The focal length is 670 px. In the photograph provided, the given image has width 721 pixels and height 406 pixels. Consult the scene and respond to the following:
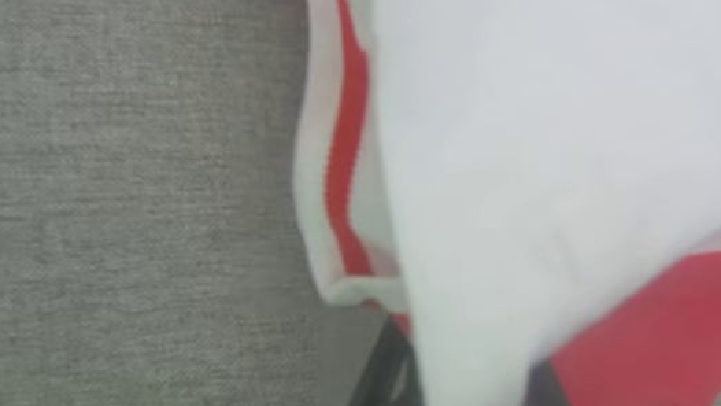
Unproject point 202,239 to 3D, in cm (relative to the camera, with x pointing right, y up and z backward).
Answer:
(-3.3, -0.8, -15.1)

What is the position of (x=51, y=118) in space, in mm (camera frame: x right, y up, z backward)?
(-61, 16, -150)

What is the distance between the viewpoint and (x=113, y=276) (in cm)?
14.6

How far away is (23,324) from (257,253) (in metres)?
0.045

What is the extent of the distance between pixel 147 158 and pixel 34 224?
0.025 metres

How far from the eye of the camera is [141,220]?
0.149 m

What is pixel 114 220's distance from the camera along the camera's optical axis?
0.486 feet

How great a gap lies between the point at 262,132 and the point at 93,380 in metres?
0.062

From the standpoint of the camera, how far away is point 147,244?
148 mm

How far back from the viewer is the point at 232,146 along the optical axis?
15.6 cm

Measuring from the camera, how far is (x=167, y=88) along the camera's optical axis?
156 millimetres

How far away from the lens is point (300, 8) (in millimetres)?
167

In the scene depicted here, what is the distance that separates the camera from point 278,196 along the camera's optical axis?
0.156m

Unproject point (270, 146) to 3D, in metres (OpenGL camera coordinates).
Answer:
(-0.019, 0.012, -0.158)

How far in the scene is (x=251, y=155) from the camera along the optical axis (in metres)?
0.157
